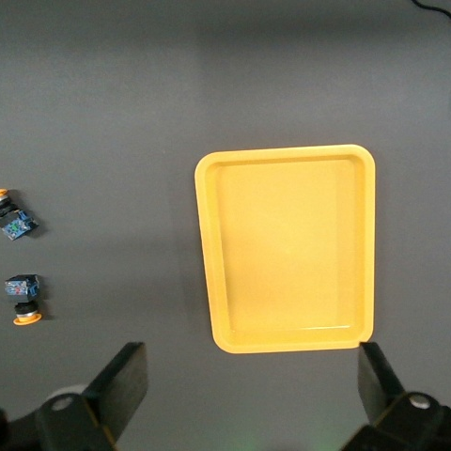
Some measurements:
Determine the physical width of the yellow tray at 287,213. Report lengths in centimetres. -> 26.3 centimetres
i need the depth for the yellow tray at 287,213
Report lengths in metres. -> 0.575 metres
